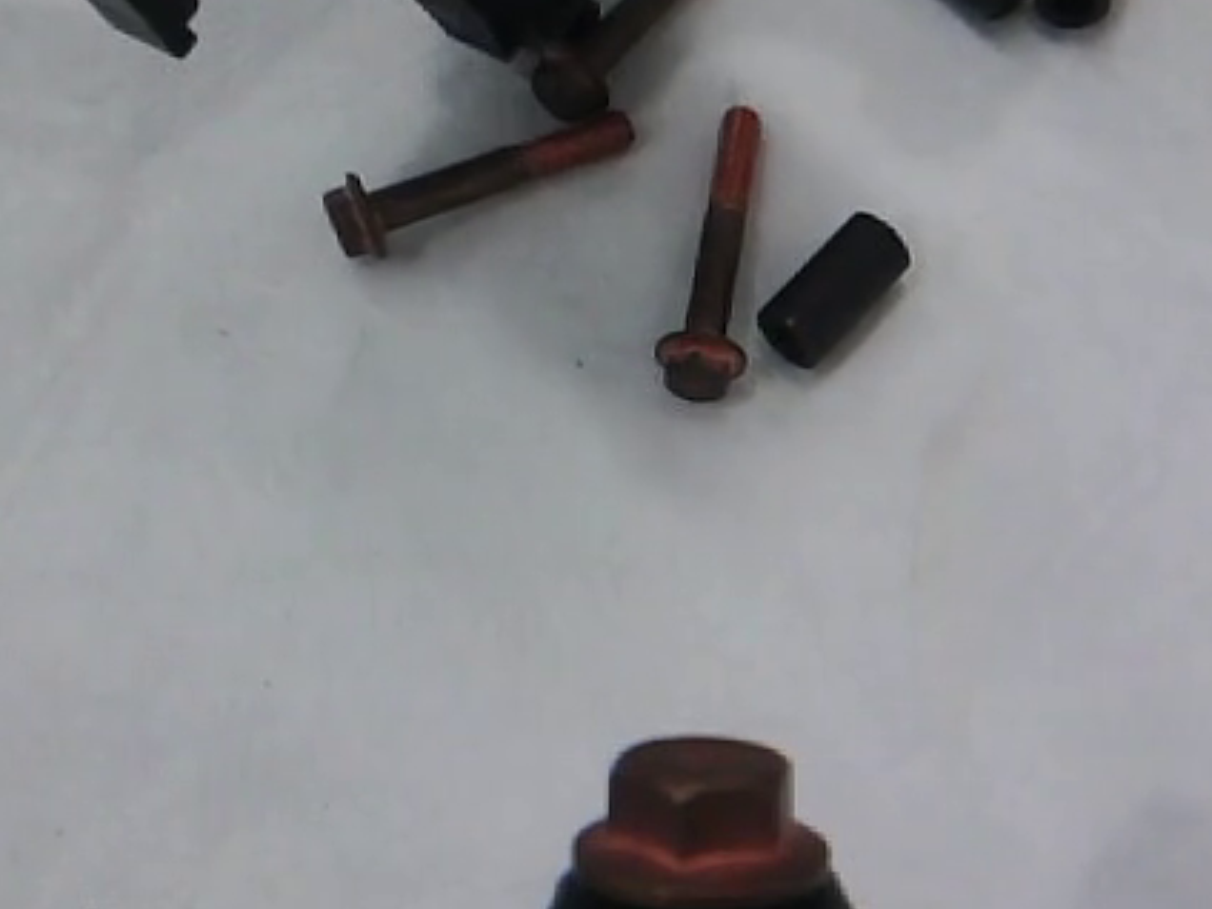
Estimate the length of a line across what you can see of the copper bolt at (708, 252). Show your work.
Real size: about 4.9 cm
Edges: (697, 401), (715, 162)
Size in the image = sqrt((715 - 697)^2 + (401 - 162)^2) = 240 px
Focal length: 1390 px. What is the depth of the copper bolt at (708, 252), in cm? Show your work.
Distance = focal length * real size / size in the image = 1390 * 4.9 / 240 = 28.4 cm
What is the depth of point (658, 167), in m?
0.289
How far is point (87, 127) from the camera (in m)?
0.300
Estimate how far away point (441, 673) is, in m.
0.276
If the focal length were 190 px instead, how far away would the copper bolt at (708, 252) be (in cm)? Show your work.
Distance = focal length * real size / size in the image = 190 * 4.9 / 240 = 3.9 cm
